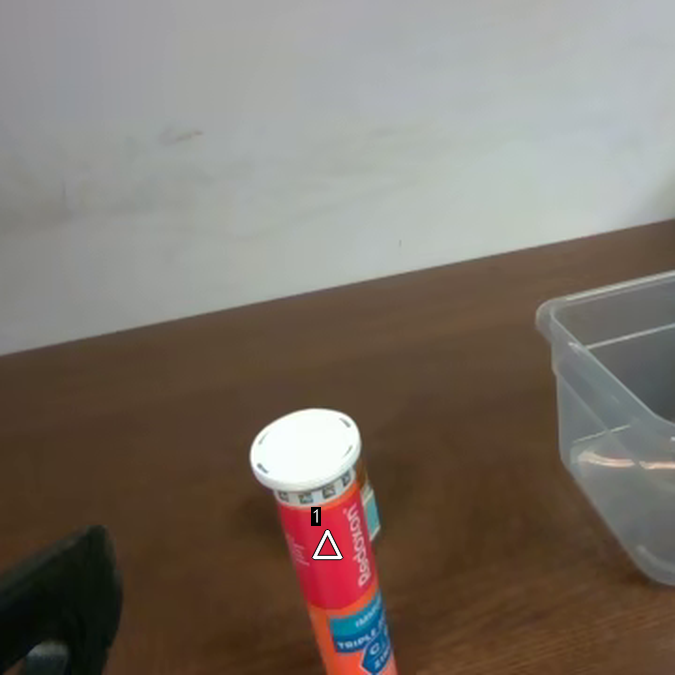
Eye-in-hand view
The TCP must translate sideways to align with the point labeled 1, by 2.7 cm to the left.
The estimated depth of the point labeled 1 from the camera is 18.8 cm.
